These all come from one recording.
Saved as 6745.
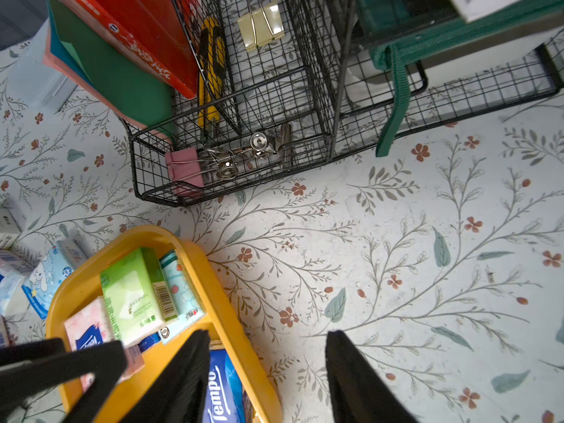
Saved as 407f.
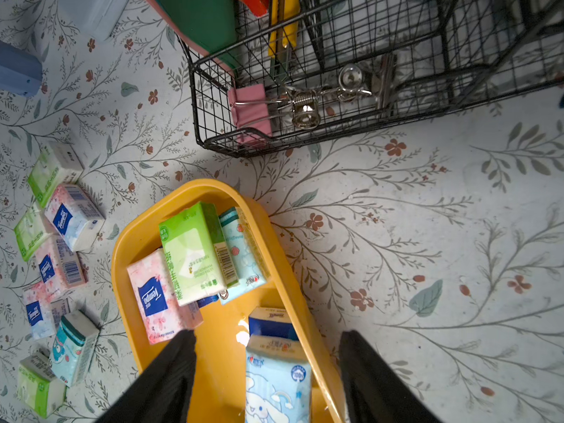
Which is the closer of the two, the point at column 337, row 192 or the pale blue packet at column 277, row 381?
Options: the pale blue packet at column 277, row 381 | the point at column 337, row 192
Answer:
the pale blue packet at column 277, row 381
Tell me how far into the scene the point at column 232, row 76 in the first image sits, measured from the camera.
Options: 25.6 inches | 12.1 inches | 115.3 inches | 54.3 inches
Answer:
12.1 inches
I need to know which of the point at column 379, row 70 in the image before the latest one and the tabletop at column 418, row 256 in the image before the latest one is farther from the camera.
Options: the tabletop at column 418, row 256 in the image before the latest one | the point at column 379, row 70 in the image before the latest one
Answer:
the tabletop at column 418, row 256 in the image before the latest one
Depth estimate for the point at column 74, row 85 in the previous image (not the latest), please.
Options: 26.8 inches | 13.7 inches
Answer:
13.7 inches
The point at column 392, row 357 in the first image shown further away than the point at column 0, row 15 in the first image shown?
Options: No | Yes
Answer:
No
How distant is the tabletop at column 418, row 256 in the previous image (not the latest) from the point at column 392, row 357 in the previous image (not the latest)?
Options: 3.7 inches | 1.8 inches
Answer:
3.7 inches
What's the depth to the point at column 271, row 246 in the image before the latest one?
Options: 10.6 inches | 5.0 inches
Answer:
10.6 inches
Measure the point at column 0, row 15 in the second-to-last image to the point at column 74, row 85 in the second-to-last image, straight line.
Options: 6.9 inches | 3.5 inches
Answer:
6.9 inches
